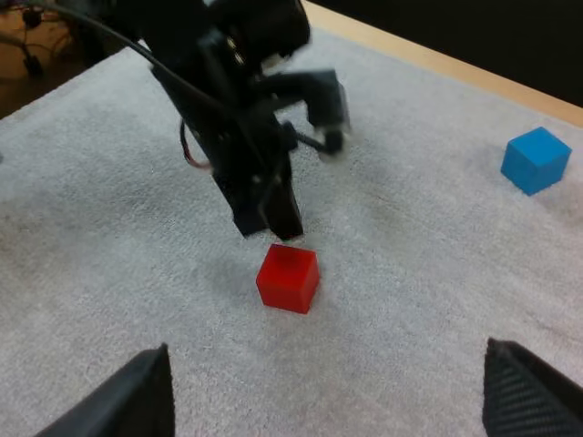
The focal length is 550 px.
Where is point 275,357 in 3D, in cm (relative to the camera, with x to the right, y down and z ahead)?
(-1.8, 10.6, 45.1)

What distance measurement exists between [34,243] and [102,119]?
0.618ft

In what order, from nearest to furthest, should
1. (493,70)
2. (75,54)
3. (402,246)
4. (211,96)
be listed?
(211,96), (402,246), (493,70), (75,54)

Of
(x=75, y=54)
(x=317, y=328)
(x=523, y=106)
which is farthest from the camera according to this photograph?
(x=75, y=54)

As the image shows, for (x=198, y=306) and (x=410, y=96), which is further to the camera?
(x=410, y=96)

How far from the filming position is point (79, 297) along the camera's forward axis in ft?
1.665

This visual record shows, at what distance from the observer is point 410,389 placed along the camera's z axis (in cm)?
42.2

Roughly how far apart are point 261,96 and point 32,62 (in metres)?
1.968

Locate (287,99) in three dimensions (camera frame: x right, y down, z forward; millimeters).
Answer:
(-7, -83, 361)

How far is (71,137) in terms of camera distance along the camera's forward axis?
0.656 m

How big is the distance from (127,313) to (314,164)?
0.238 meters

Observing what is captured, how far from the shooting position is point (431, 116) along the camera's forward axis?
1.998 feet

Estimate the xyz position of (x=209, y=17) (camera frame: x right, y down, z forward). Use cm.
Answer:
(-5.1, -12.0, 32.1)

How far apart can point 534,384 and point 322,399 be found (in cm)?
35.2

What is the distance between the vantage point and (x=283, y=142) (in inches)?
15.57

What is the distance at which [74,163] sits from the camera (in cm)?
62.5

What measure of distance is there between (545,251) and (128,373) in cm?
46.0

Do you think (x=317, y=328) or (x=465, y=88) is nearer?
(x=317, y=328)

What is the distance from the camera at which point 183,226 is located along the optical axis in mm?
550

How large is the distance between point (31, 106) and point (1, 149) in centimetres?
7.8

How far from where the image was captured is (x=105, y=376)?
17.96 inches

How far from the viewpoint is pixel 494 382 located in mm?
106
